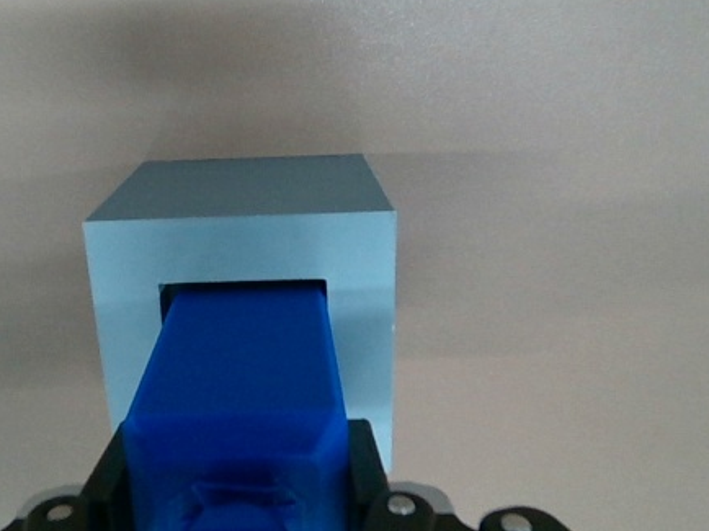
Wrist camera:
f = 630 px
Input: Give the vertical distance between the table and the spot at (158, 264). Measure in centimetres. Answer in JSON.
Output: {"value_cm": 7.8}
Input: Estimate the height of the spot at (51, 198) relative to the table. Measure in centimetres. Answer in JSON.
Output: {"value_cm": 0.0}
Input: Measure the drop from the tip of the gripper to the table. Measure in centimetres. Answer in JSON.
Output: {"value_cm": 12.0}
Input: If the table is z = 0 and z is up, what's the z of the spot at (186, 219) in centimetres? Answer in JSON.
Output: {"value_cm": 7.9}
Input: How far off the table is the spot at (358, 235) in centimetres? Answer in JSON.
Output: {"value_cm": 7.9}
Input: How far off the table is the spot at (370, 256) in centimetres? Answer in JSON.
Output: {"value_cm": 7.9}
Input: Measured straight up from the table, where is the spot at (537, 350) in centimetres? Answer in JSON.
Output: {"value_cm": 0.0}
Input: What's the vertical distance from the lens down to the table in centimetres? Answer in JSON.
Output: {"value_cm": 25.2}
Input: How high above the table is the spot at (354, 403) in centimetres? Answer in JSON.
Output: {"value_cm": 7.7}
